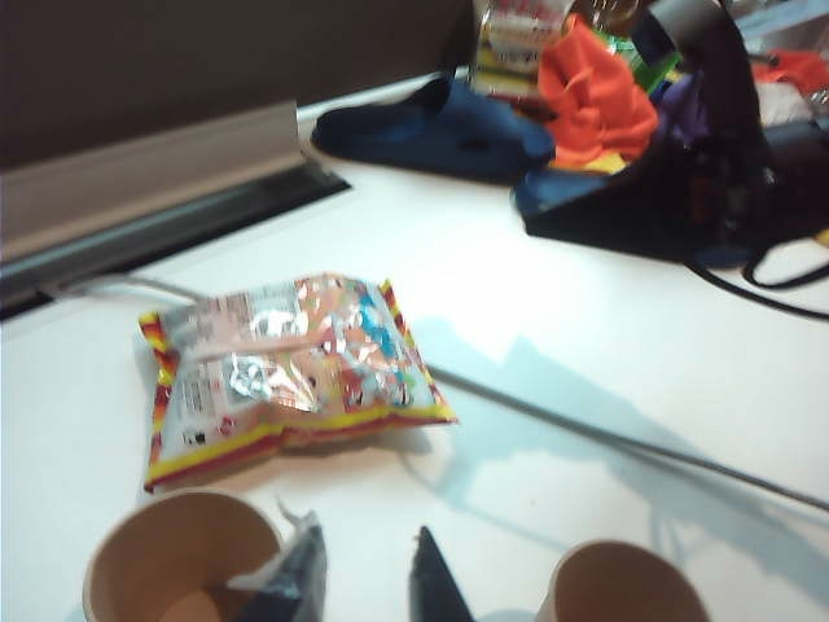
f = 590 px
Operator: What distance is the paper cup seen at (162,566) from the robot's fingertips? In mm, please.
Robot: Close to 233mm.
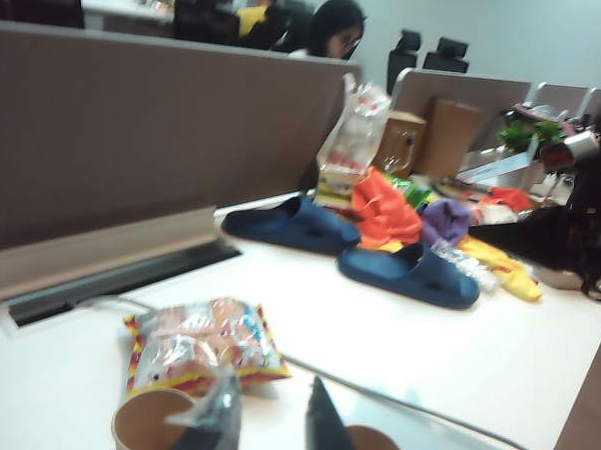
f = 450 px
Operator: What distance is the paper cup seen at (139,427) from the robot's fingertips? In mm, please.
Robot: Close to 407mm.
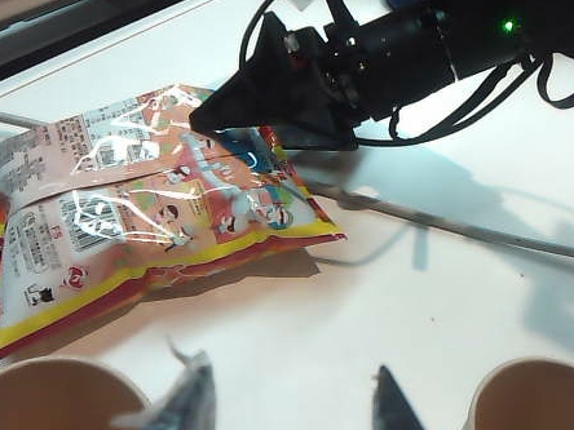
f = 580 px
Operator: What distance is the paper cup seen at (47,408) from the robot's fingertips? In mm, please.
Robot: Close to 181mm.
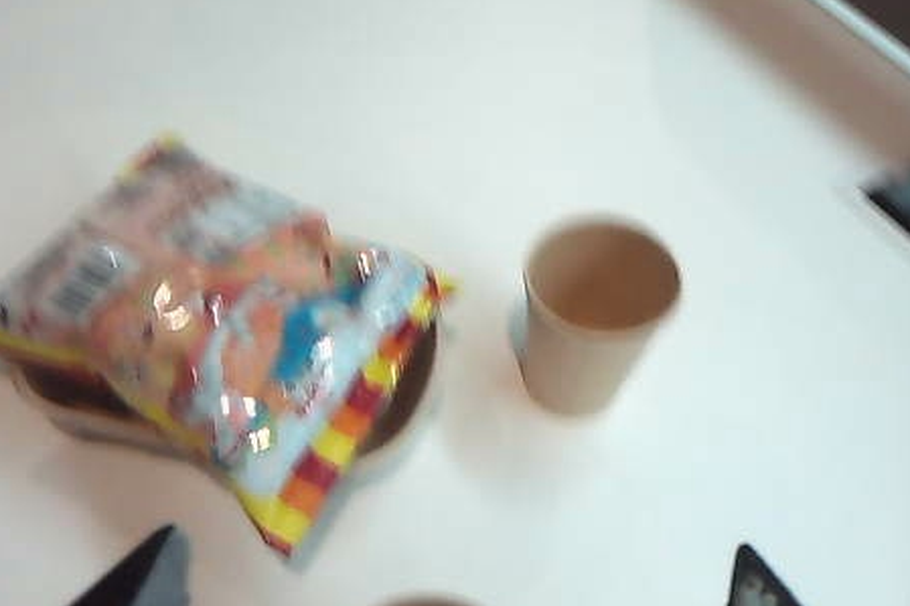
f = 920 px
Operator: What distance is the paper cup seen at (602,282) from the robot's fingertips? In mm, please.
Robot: Close to 370mm.
